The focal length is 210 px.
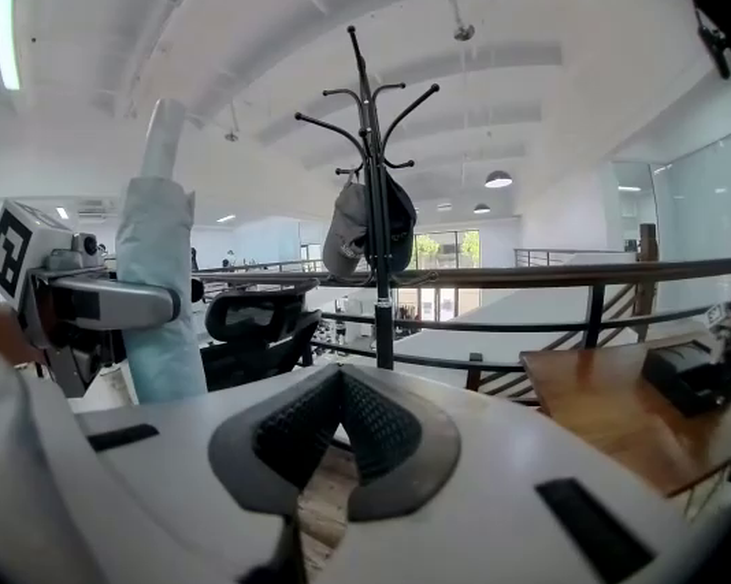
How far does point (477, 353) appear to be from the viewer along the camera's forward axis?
2315 mm

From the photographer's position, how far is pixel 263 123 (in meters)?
2.55

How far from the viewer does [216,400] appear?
0.203 ft

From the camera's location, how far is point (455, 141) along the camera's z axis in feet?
11.19

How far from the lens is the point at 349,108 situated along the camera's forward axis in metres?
2.63

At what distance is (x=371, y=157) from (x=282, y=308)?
1.504 ft

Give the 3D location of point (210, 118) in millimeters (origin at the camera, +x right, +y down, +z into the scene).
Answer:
(-2383, -2712, 2040)

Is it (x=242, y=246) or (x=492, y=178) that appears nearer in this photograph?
(x=492, y=178)

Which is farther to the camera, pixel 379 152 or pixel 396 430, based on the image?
pixel 379 152

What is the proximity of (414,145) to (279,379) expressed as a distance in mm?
4789

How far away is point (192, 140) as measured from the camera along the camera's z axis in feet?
7.62

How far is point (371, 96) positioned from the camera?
0.45 metres

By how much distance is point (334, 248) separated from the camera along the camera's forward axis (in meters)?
0.56

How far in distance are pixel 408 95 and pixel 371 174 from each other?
3453mm

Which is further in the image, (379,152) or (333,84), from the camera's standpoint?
(333,84)

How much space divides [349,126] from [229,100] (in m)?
2.08

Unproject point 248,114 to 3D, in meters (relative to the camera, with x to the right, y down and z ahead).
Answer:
(-1.781, -2.790, 2.248)

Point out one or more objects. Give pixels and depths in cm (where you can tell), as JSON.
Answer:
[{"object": "dark cap", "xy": [363, 231], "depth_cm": 53.5}, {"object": "railing", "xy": [556, 279]}]
